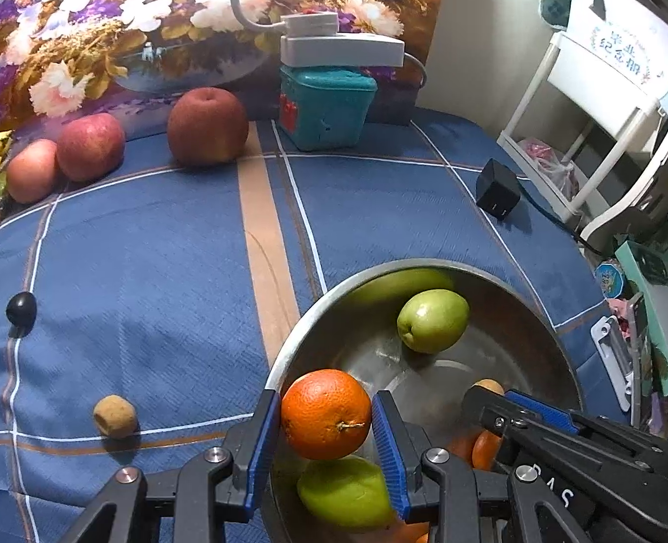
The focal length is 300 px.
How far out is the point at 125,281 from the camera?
17.2 cm

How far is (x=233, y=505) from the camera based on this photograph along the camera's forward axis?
0.06m

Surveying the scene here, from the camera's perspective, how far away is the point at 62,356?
0.14 m

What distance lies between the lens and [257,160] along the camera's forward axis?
0.27 meters

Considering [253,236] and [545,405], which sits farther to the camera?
[253,236]

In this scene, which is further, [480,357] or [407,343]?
[480,357]

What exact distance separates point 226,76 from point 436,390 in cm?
35.9

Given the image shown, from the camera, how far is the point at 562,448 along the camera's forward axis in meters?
0.06

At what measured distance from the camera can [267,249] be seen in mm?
207

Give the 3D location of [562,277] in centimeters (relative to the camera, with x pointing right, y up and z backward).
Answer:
(26.7, 0.4, -28.2)

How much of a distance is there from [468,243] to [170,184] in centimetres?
27.3

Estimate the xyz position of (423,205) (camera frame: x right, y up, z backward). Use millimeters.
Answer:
(86, 65, -279)

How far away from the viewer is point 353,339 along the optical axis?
0.18 meters

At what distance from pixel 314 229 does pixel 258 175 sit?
8.0 cm

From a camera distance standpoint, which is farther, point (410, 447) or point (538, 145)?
point (538, 145)

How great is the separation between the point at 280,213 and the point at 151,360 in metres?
0.14

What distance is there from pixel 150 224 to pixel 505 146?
1.988 ft

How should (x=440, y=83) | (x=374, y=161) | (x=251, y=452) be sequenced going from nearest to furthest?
(x=251, y=452), (x=374, y=161), (x=440, y=83)

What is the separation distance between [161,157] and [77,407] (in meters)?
0.24

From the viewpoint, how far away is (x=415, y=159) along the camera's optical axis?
0.33m

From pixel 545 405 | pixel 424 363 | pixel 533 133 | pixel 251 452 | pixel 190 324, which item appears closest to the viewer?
pixel 251 452

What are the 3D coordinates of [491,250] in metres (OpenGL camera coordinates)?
(0.151, 0.024, -0.266)

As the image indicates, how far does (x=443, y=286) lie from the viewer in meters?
0.20
